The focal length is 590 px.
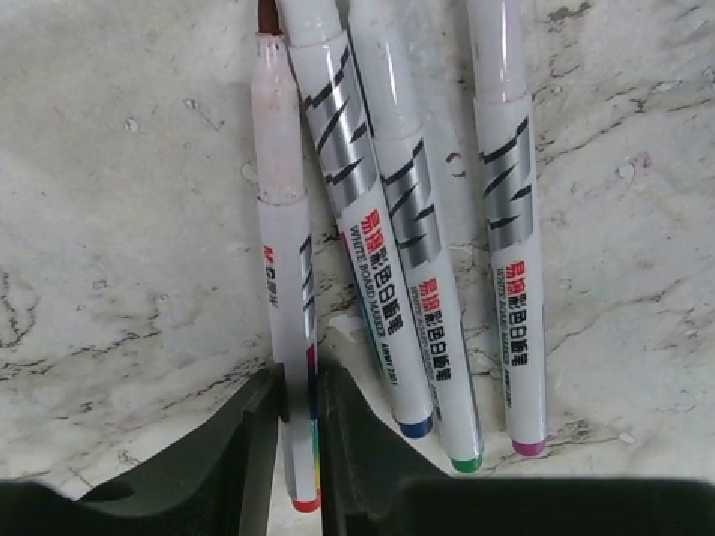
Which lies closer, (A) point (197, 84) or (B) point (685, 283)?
(A) point (197, 84)

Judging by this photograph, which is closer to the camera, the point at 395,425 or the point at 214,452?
the point at 214,452

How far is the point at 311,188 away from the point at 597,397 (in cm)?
10.0

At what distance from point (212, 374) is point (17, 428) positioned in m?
0.057

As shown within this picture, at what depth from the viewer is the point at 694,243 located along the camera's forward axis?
13.5 centimetres

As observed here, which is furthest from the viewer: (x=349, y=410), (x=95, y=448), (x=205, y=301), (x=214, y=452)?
(x=95, y=448)

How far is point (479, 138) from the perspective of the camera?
4.33 inches

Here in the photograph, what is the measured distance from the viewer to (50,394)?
143 millimetres

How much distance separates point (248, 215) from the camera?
0.121 meters

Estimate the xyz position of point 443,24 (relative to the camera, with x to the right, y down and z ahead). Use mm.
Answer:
(15, -41, 104)

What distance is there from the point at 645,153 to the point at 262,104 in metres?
0.077

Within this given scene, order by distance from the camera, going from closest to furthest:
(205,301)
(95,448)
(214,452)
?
(214,452), (205,301), (95,448)

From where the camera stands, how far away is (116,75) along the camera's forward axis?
0.339 feet

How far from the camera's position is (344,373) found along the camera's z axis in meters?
0.136

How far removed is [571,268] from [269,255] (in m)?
0.068

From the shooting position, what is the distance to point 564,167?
122 mm

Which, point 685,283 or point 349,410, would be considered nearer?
point 349,410

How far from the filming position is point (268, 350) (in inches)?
5.58

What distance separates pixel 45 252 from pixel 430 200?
0.265ft

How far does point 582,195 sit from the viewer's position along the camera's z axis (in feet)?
0.413

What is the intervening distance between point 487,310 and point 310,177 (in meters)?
0.054

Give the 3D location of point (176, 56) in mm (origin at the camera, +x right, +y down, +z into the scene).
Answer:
(-31, -37, 103)

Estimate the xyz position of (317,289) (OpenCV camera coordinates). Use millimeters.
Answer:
(-9, 5, 133)
